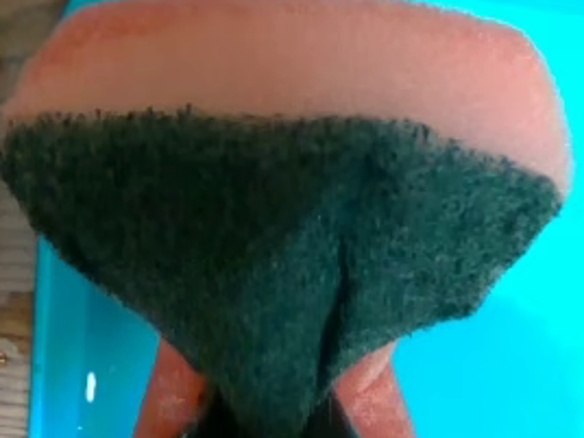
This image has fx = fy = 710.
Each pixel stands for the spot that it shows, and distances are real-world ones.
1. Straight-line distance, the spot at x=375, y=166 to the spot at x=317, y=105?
~0.8 cm
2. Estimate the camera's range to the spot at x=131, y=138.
~6.4 cm
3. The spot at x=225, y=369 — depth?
~7.5 cm
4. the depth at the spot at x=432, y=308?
~7.7 cm
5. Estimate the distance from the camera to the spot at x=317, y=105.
~6.4 cm
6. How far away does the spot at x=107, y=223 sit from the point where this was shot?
~6.8 cm
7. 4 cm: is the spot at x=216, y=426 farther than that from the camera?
Yes
